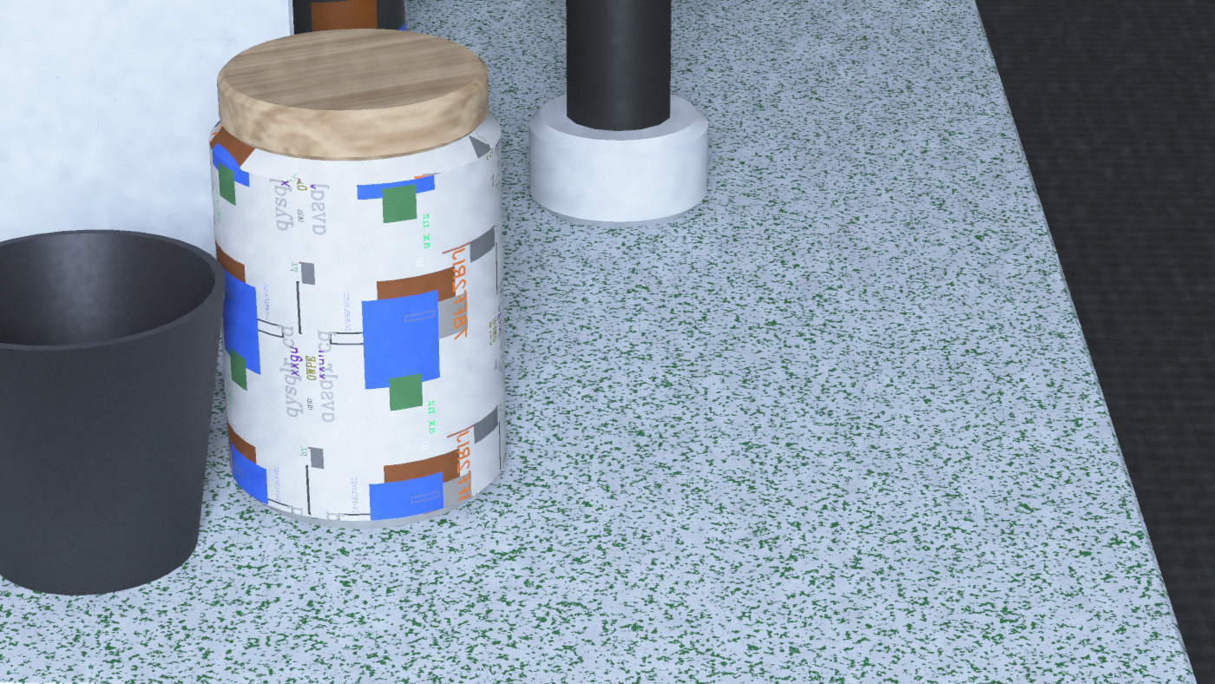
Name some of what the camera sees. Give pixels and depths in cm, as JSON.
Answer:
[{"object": "cup", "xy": [104, 406], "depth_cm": 72.2}]

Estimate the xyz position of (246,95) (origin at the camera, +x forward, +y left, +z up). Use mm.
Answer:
(748, 101, 69)

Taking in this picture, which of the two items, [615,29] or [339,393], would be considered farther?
[615,29]

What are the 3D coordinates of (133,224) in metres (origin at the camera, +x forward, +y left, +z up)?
(0.941, 0.168, 0.042)

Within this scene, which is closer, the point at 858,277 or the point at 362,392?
the point at 362,392

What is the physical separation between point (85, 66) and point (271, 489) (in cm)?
20.2

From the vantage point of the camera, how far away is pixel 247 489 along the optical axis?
0.798 meters

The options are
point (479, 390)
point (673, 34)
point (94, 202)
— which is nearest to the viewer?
point (479, 390)

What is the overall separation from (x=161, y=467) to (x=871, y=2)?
61.7 cm

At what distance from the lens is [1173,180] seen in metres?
2.828

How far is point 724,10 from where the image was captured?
126.0cm

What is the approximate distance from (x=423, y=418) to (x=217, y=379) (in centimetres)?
13.5

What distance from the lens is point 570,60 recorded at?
3.300ft

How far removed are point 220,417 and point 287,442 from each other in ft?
0.289

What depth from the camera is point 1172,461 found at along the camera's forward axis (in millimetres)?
2227

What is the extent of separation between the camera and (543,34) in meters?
1.227

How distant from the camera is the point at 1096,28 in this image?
10.857ft

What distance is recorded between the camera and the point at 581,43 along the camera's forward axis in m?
0.996
